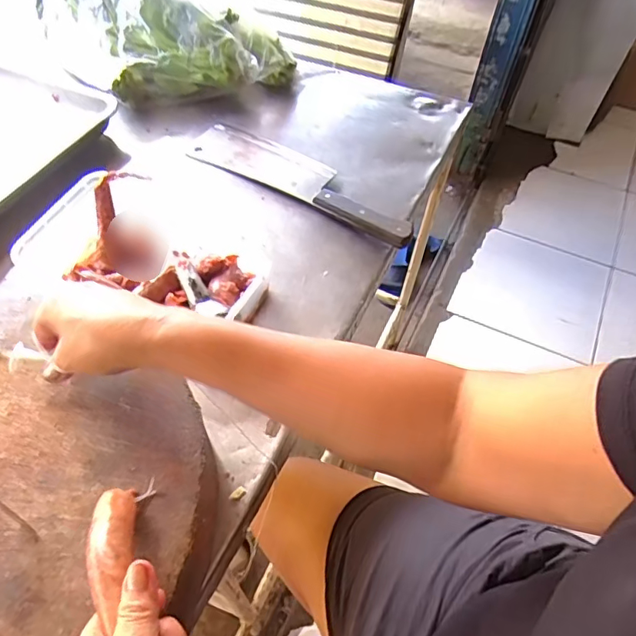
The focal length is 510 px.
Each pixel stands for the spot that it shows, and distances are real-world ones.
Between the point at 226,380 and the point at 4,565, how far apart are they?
0.196 m

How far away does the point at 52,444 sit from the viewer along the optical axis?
393mm

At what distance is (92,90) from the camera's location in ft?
2.618

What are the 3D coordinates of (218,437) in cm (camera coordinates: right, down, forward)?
(-9.7, 11.6, 49.3)

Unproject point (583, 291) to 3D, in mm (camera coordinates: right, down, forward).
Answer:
(751, -76, 1476)

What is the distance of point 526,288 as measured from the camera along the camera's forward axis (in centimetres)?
147.2

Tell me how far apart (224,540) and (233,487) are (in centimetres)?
4.5

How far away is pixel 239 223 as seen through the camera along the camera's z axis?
0.636m

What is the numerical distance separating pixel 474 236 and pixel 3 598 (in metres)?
1.458

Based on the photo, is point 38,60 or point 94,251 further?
point 38,60

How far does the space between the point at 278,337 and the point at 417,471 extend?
0.133 m

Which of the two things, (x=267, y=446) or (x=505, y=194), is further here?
(x=505, y=194)

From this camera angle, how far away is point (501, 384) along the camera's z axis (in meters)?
0.325

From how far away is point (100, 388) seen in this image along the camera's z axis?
420 millimetres

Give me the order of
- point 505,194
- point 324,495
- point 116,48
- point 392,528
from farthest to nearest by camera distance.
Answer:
point 505,194 → point 116,48 → point 324,495 → point 392,528

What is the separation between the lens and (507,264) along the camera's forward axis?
1.518m

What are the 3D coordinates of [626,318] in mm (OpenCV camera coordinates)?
(905, 1, 1532)

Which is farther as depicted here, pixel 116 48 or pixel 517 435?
pixel 116 48

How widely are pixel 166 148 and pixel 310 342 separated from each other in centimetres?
56.2

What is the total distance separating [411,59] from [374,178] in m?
1.561

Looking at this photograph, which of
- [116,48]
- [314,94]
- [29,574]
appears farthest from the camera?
[314,94]

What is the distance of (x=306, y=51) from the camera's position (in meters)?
1.420

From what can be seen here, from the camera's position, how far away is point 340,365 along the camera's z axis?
348 mm
